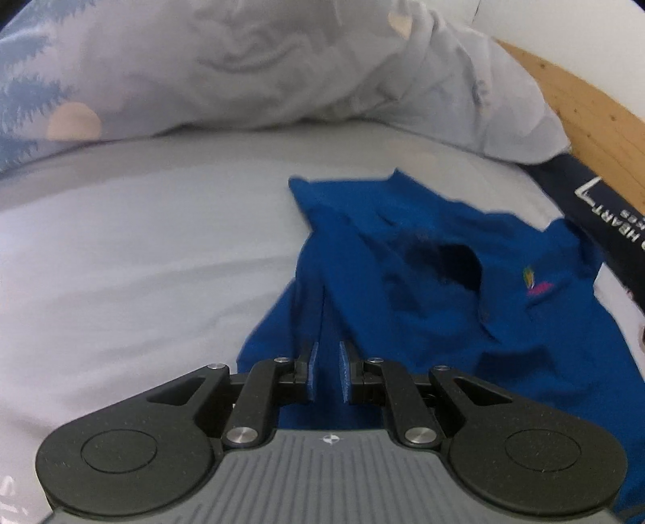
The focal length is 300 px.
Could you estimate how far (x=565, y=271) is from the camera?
1.022 ft

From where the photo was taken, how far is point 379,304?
17.5 centimetres

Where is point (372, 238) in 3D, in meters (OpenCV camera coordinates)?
(0.029, -0.026, 0.226)

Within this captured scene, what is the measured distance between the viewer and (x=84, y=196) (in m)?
0.209

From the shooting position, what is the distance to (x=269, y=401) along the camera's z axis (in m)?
0.072

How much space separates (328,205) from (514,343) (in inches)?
7.47

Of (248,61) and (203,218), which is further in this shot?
(248,61)

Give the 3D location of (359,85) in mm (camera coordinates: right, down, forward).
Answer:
(42, -304, 418)

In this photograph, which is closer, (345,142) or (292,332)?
(292,332)

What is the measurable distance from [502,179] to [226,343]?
61.7 centimetres

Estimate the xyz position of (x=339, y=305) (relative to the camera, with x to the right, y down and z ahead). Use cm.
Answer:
(0.3, 1.8, 16.4)

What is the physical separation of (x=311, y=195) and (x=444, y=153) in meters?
0.393

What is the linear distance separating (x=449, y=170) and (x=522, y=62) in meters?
0.882

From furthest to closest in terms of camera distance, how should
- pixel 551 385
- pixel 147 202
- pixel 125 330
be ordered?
pixel 147 202, pixel 551 385, pixel 125 330

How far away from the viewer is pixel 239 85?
1.019 ft

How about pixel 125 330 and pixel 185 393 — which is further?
pixel 125 330

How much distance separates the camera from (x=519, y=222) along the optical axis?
0.338m

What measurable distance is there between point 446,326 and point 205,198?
0.227m

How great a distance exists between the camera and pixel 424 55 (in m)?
0.457

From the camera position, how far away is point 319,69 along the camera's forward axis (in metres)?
0.367

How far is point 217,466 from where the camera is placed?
0.049m

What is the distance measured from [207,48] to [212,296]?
1.001ft

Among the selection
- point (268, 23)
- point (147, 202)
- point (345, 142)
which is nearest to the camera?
point (147, 202)
